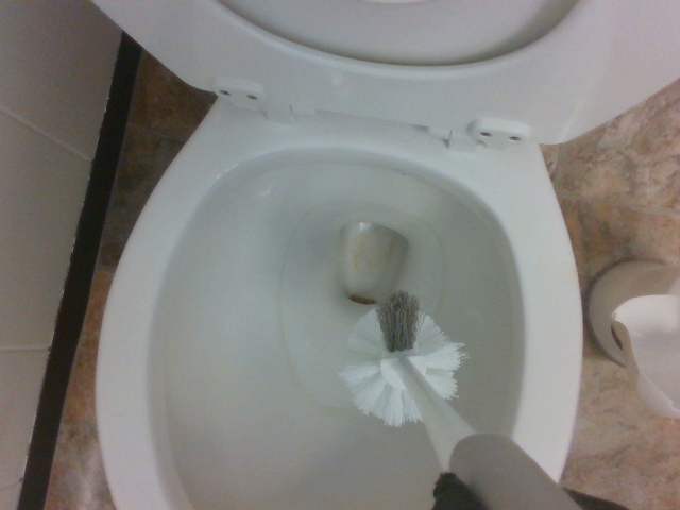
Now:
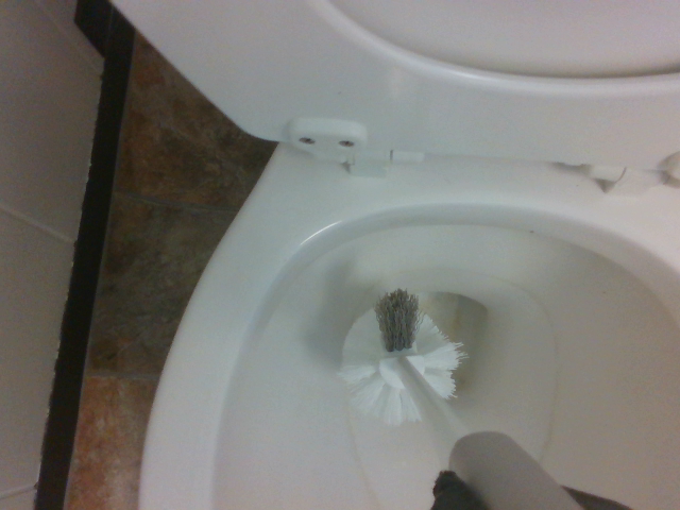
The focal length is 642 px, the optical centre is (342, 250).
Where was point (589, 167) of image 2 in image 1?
[427, 128]
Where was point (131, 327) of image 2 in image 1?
hidden
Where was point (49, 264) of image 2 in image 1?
[69, 175]
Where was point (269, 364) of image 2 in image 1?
[210, 257]
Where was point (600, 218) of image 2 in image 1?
[443, 166]
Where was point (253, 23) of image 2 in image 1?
[173, 14]
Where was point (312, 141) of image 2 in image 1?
[229, 93]
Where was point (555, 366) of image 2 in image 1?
[441, 285]
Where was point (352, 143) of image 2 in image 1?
[256, 97]
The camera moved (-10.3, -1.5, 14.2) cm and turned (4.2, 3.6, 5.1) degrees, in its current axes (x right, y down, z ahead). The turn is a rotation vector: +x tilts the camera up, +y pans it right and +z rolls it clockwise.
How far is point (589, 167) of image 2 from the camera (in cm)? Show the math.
Same point in image 1: (427, 128)
Lens distortion: small
With the camera's turn undone = (427, 128) rotated by (-4.2, -3.6, -5.1) degrees = (377, 172)
Disparity in x = 377 - 589 = -212 px
Pixels from centre = 377 - 342 = 35 px
Depth = (focal length * move right - pixels from centre * move ahead) / disparity = (642 * (-10.3) - 35 * 14.2) / (-212) = (-6612.6 - 497) / (-212) = -7109.6 / (-212) = 33.5 cm
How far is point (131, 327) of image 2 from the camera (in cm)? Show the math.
Same point in image 1: hidden, so can't triangulate
Estimated depth: about 75.5 cm
